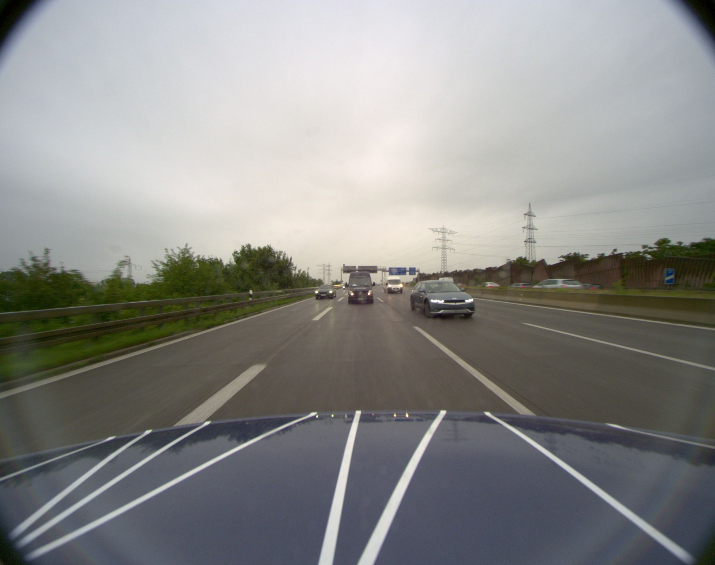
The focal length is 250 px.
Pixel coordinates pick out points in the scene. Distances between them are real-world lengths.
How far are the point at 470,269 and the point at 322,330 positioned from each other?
72.9 m

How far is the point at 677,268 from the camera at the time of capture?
24921mm

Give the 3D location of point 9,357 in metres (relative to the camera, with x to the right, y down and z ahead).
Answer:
(-6.22, 1.28, 4.48)

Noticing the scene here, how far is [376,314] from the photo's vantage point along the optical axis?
41.9ft

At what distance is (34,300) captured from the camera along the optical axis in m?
13.1

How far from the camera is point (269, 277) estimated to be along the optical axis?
2923cm

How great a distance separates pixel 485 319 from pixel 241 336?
951 cm

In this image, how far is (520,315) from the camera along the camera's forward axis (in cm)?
1136

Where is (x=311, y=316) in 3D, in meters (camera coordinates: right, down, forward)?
(-2.47, 1.61, 13.18)

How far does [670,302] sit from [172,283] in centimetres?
2442

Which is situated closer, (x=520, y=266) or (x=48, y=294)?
(x=48, y=294)

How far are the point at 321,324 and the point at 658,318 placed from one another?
39.7 feet

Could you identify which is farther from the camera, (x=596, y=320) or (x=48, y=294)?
(x=48, y=294)

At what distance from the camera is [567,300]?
1275cm

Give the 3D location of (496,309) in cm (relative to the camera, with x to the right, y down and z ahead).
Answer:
(741, 133, 1357)

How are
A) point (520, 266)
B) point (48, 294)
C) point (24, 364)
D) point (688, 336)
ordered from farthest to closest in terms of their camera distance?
point (520, 266), point (48, 294), point (688, 336), point (24, 364)

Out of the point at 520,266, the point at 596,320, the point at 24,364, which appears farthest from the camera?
the point at 520,266

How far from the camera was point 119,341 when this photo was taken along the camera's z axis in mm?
7068

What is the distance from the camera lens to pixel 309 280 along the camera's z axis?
60.9 meters

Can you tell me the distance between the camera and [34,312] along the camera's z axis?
12.3m

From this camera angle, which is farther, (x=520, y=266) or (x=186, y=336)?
(x=520, y=266)

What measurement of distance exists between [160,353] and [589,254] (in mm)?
60559

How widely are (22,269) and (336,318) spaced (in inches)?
674
